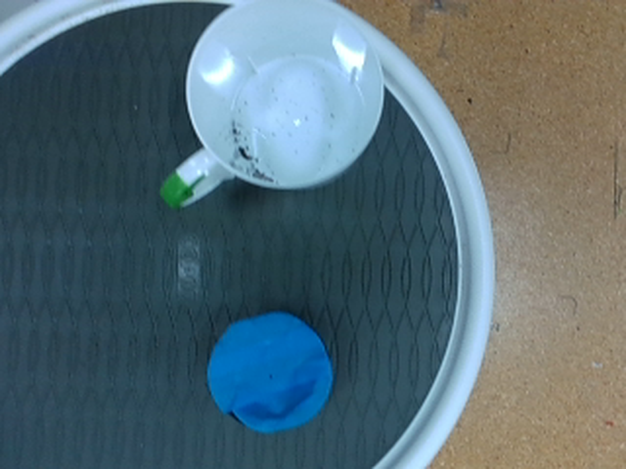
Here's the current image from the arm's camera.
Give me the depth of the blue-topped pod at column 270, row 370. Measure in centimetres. 26.3
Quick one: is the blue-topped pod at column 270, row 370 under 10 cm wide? Yes
